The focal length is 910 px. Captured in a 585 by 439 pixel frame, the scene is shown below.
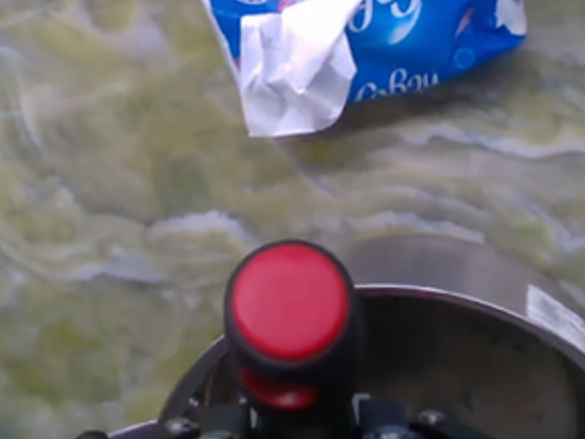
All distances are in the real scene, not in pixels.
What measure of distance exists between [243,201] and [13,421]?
219mm

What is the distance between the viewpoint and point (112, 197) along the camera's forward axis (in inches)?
20.97

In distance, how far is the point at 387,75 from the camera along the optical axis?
445 mm

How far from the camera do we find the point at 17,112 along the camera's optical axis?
0.528m

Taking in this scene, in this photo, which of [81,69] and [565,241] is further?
[81,69]

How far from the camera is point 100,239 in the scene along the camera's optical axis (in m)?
0.543

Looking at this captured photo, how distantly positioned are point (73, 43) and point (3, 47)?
43 millimetres

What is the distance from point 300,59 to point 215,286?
6.51 inches

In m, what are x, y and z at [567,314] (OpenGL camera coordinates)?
(0.124, -0.043, -0.413)

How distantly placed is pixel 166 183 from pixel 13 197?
96mm

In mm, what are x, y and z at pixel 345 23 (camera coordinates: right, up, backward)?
(24, 91, -418)

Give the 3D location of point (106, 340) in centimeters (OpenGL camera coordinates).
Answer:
(-11.3, -7.3, -56.4)

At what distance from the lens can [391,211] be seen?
1.633 ft

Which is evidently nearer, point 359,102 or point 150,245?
point 359,102

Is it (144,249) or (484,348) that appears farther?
(144,249)

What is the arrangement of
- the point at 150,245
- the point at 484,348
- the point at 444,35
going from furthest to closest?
1. the point at 150,245
2. the point at 484,348
3. the point at 444,35

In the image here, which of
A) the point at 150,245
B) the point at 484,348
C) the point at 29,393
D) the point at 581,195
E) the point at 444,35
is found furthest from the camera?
the point at 29,393

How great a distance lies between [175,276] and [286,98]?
0.149 meters

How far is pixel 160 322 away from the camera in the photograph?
55.2 cm

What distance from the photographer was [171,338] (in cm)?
55.4

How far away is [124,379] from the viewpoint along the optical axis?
570 mm

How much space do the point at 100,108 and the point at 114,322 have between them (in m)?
0.132

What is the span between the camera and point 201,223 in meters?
0.526
